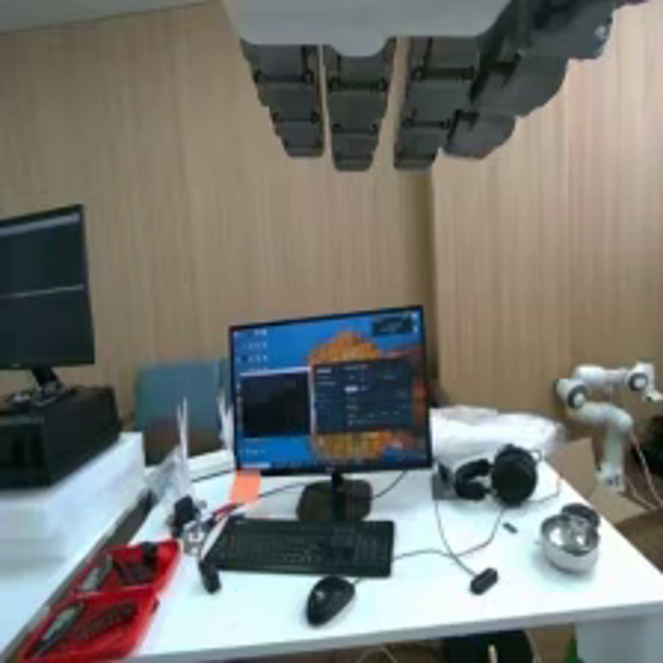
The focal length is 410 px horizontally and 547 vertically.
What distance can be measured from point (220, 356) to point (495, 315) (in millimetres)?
1858

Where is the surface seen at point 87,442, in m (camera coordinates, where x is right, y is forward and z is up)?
(-0.720, 1.165, -0.246)

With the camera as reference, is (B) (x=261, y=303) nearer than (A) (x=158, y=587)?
No

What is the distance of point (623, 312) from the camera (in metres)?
2.616

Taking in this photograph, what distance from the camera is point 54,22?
8.787 ft

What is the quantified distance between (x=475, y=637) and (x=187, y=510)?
2.619 ft

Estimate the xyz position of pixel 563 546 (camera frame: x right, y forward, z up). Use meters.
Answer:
(0.457, 0.807, -0.327)

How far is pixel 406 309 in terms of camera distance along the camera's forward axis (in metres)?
1.072

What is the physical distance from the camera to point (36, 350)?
1134 mm

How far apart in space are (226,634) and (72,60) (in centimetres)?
310.3

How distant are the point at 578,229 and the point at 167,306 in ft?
9.070

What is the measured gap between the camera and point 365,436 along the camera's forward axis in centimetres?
108.4

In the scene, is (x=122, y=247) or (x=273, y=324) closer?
(x=273, y=324)

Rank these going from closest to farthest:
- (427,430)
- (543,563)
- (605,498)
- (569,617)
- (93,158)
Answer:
(569,617) → (543,563) → (427,430) → (605,498) → (93,158)

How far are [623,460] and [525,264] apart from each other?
3.525 ft

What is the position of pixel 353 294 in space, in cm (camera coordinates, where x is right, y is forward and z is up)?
(12.2, 279.1, 18.4)

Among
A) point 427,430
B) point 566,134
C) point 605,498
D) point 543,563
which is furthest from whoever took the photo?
point 566,134

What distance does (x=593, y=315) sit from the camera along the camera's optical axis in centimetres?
261.1

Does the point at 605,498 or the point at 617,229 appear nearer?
the point at 605,498

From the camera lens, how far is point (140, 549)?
988 mm

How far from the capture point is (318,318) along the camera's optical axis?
1114mm

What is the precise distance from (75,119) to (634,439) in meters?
4.099

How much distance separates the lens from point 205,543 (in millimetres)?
1036
